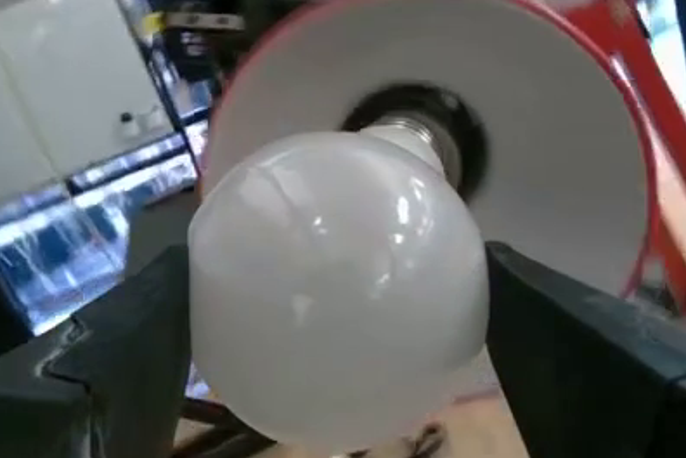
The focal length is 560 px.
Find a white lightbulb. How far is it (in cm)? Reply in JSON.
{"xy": [340, 283], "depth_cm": 9.2}
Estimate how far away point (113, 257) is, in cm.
311.1
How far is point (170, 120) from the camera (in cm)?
301.2
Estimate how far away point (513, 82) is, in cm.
15.4
